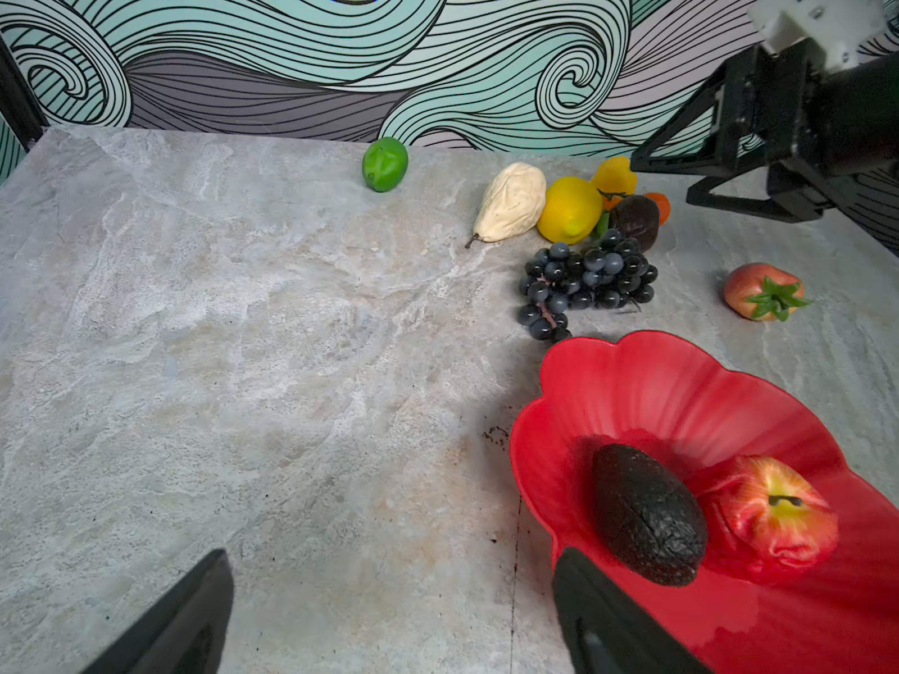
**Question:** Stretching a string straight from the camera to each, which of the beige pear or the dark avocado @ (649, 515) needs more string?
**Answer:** the beige pear

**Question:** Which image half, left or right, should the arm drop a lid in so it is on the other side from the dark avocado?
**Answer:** left

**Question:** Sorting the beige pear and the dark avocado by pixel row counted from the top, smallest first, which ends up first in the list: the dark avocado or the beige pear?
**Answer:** the beige pear

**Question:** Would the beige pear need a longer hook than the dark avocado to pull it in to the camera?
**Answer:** yes

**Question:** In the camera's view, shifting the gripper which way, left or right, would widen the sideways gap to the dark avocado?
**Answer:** left

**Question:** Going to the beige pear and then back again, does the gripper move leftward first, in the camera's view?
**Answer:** no

